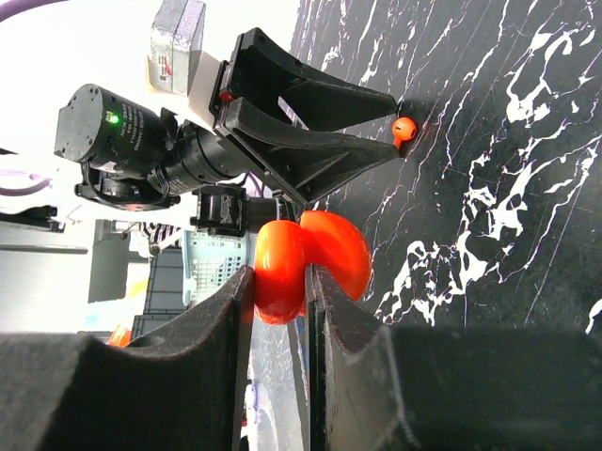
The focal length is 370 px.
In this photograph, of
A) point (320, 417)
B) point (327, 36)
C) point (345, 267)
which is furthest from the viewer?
point (327, 36)

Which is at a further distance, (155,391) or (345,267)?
(345,267)

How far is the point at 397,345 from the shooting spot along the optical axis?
0.037 m

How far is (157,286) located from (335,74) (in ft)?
8.330

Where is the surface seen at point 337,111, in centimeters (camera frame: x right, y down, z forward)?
(2.8, -9.4, 29.6)

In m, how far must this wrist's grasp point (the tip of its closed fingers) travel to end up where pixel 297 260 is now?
0.014

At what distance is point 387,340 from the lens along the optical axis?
0.039 metres

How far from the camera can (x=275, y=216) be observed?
0.601m

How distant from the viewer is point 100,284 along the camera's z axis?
105.7cm

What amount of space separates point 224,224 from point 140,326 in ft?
7.357

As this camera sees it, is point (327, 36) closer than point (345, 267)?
No

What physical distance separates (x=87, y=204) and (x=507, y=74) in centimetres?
48.9

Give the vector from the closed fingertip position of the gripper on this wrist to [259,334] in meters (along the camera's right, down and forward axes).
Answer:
(-0.084, 0.212, 0.649)

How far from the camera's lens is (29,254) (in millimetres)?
3214

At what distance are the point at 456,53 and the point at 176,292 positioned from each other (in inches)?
105.53

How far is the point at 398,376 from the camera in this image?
36 mm

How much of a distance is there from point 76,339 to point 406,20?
0.318 m

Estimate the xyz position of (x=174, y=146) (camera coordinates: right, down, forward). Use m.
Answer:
(-0.101, -0.066, 0.293)

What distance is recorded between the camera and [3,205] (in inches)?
16.53

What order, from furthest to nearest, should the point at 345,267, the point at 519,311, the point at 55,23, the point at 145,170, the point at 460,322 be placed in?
1. the point at 55,23
2. the point at 145,170
3. the point at 460,322
4. the point at 519,311
5. the point at 345,267

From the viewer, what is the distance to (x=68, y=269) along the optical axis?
3247 millimetres

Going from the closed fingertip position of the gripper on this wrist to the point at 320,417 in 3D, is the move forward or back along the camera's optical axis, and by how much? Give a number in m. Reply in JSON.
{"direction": "back", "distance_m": 0.059}

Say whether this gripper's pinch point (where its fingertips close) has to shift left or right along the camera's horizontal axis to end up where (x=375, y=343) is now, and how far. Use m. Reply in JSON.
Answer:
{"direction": "right", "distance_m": 0.016}

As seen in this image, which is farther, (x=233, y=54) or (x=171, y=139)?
(x=171, y=139)

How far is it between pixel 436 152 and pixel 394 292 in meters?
0.105

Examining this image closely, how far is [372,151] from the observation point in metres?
0.260

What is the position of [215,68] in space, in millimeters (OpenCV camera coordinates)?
(-59, -111, 253)
